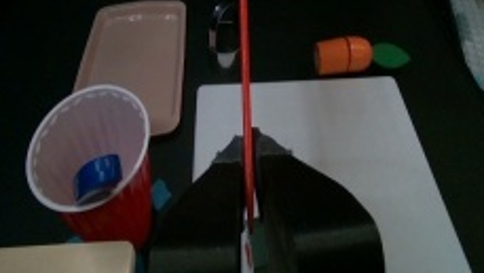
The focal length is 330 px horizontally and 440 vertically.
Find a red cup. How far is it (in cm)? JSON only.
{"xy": [96, 121], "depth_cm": 31.8}
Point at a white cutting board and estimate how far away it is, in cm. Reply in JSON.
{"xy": [360, 134], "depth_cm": 39.6}
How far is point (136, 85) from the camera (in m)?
0.446
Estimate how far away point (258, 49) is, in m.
0.479
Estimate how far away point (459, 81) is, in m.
0.441
